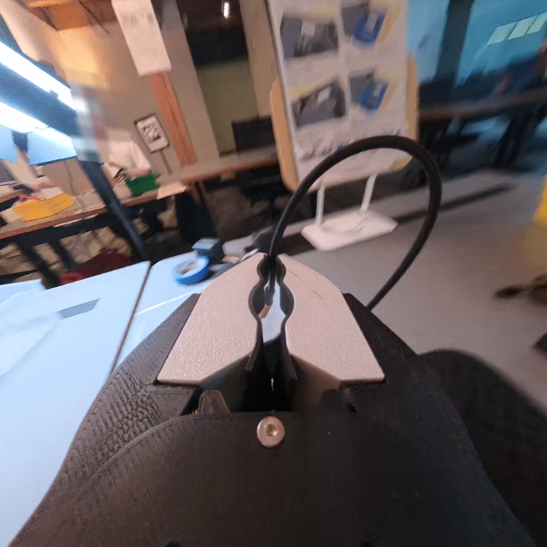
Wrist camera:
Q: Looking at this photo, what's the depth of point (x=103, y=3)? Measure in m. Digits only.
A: 4.157
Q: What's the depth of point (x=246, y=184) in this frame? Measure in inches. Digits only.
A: 84.5
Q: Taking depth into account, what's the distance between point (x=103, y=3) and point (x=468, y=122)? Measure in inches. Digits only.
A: 249.9
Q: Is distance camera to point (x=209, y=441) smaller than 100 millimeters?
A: yes
